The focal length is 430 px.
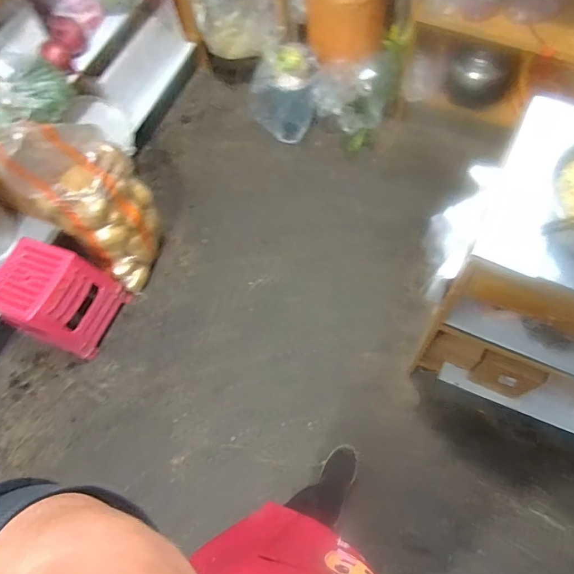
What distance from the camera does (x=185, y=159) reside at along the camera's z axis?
77.28 inches

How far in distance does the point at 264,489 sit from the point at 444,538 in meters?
0.58

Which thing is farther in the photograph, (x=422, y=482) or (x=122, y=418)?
(x=122, y=418)

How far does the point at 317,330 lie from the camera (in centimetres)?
152.4

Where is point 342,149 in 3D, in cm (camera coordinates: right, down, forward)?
(25.4, -59.0, 187.8)

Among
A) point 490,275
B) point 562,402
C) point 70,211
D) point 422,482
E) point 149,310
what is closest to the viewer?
point 490,275

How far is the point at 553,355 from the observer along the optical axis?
953 mm

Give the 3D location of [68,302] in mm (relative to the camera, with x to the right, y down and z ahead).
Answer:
(-679, 56, 1427)

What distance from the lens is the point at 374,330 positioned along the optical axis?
1472 millimetres

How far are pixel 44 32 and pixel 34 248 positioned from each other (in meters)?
0.71

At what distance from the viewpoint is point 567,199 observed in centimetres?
66.6

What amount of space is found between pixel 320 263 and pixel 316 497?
873 mm

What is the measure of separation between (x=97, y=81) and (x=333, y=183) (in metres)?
0.98

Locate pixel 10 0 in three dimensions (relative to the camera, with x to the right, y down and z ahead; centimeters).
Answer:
(-80.6, -84.4, 140.5)

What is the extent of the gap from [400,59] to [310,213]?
0.69 m

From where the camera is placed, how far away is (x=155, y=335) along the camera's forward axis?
5.158ft

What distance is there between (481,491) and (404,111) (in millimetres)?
1503

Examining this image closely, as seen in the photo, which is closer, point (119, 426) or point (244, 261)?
point (119, 426)

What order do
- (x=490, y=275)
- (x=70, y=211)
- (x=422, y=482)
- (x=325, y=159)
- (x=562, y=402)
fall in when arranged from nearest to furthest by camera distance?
(x=490, y=275) → (x=562, y=402) → (x=422, y=482) → (x=70, y=211) → (x=325, y=159)

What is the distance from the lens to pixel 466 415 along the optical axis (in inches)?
51.95

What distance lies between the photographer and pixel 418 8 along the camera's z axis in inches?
60.36

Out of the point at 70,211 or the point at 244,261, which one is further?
the point at 244,261

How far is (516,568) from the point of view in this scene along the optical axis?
1146mm
